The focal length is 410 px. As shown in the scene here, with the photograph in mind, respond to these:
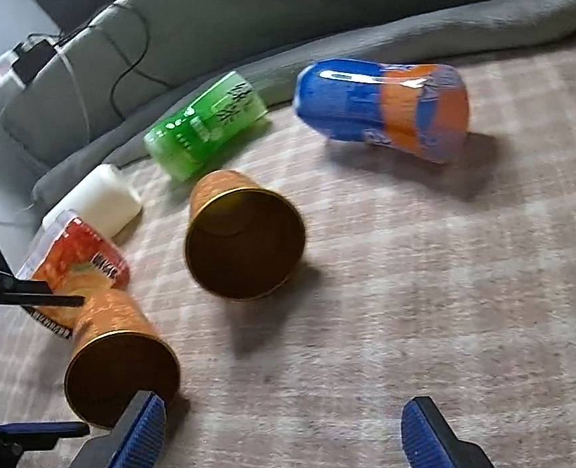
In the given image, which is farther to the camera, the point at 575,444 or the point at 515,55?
the point at 515,55

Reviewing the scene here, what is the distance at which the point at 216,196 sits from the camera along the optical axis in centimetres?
22.8

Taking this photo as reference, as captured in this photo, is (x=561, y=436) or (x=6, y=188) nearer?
(x=561, y=436)

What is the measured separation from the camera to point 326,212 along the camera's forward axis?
28.9 cm

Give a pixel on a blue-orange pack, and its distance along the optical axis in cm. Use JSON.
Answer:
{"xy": [384, 109], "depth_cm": 24.8}

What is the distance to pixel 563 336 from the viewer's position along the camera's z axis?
153 millimetres

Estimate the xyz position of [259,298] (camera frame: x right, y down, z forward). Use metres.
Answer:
(-0.018, 0.041, 0.261)

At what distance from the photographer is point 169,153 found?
390mm

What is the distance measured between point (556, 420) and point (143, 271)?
1.117 feet

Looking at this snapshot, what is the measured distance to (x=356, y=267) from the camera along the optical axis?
0.242 metres

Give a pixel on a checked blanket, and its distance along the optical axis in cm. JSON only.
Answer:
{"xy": [511, 300], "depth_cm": 17.9}

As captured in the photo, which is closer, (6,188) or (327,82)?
(327,82)

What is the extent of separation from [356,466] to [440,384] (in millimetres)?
54

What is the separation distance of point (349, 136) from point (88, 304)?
22.1 cm

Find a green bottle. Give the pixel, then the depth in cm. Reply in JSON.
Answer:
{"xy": [206, 126], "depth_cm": 39.7}

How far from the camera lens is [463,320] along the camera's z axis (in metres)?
0.185

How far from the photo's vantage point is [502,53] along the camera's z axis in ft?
1.034

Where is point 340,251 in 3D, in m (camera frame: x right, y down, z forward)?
(0.033, 0.011, 0.257)

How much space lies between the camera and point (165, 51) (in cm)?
46.8

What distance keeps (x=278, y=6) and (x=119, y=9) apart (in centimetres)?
19.8
